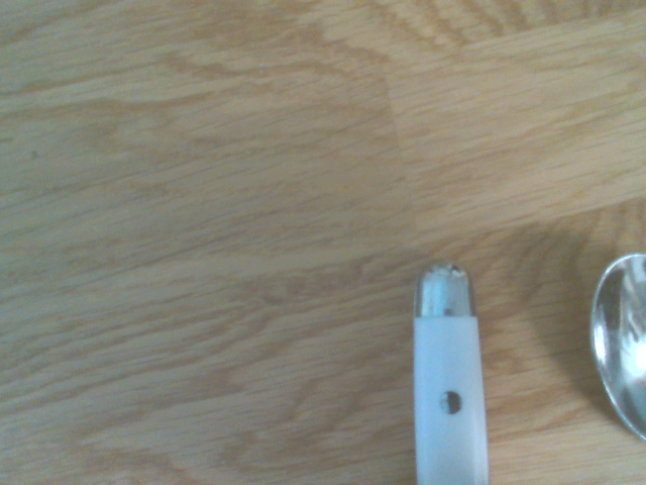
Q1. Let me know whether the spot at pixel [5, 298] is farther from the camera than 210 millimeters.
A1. no

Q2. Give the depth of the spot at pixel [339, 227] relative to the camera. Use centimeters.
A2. 16.4 centimeters

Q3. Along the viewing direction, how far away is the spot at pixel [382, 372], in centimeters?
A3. 15.8 centimeters

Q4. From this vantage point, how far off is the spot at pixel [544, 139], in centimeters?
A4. 16.4 centimeters

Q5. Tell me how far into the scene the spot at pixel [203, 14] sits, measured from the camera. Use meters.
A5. 0.175 meters

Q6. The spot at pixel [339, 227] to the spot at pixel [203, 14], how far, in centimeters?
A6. 7.2 centimeters

